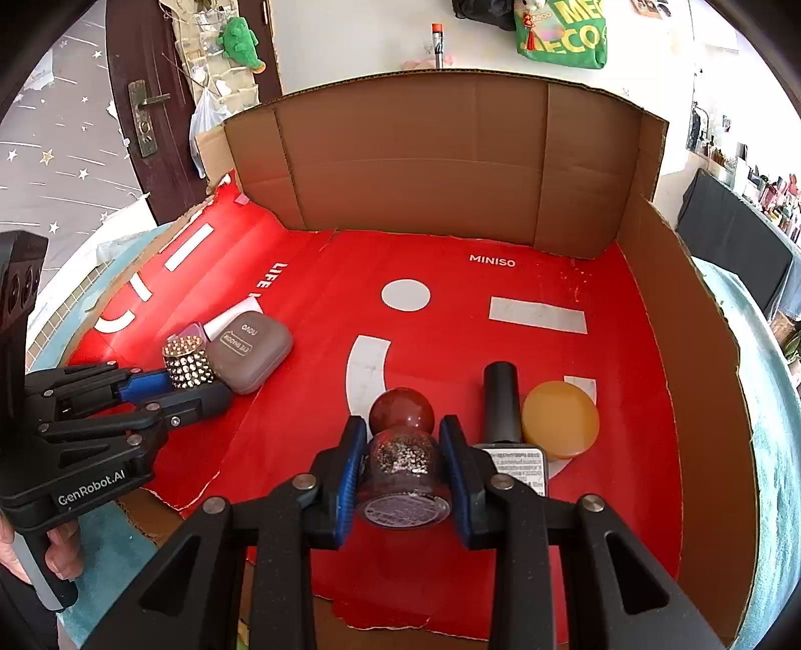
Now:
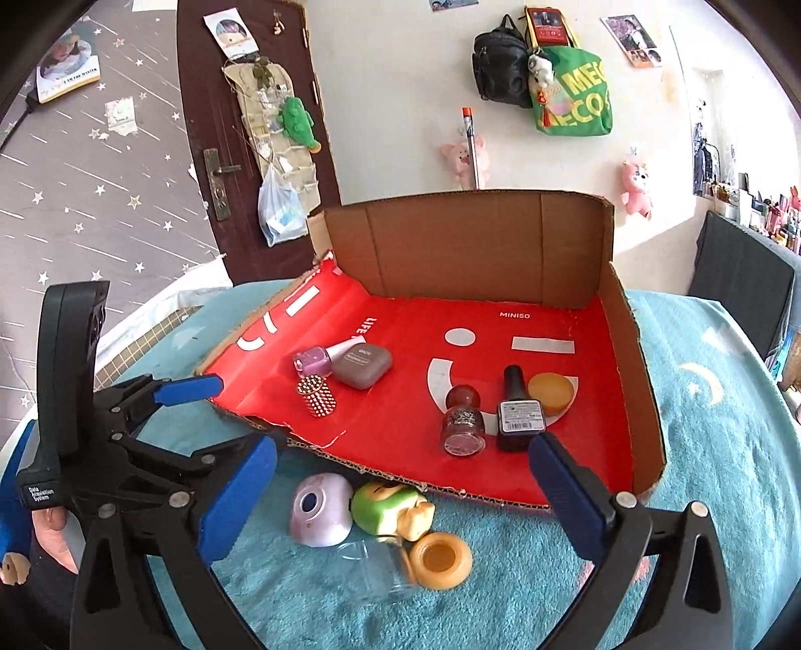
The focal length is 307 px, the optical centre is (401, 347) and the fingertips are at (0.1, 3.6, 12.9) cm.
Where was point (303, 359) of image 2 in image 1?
[172, 345]
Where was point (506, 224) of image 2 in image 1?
[488, 126]
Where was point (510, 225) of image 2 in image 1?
[494, 128]
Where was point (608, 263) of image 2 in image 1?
[644, 202]
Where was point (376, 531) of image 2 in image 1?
out of view
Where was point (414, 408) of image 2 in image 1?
[321, 431]
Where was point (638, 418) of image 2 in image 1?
[706, 494]
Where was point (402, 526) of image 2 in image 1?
out of view
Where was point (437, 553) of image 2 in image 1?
out of view
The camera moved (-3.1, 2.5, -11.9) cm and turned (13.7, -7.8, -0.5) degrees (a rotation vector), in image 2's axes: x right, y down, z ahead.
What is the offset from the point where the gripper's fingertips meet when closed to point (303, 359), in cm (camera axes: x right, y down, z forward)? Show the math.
Same point in image 1: (172, 345)
Lens distortion: too large to triangulate
Depth by eye ≈ 30.3 cm
Right of the camera ≈ -10.0 cm
Down from the camera ≈ 1.2 cm
From the fingertips = (right, down, depth) - fingertips = (-10.0, 1.2, 30.3) - (0.1, 3.6, 12.9) = (-10.1, -2.4, 17.4) cm
Would the fingertips close on that exact spot? no
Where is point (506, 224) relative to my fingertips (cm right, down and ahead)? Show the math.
Same point in image 1: (488, 126)
Lens distortion: large, but it has little effect on this depth
Corrected for the turn = (488, 126) rotated by (-13.7, 7.8, 0.5) degrees = (522, 216)
Shift in x = 522 - 506 = 16 px
Pixels from centre = 522 - 401 = 121 px
Depth = (focal length * move right - pixels from centre * move ahead) / shift = (307 * (-3.1) - 121 * (-11.9)) / 16 = (-951.7 - (-1439.9)) / 16 = 488.2 / 16 = 30.5 cm
Right of the camera ≈ 11.6 cm
Down from the camera ≈ -13.5 cm
From the fingertips = (right, down, depth) - fingertips = (11.6, -13.5, 30.5) - (0.1, 3.6, 12.9) = (11.5, -17.1, 17.6) cm
Would the fingertips close on that exact spot? no
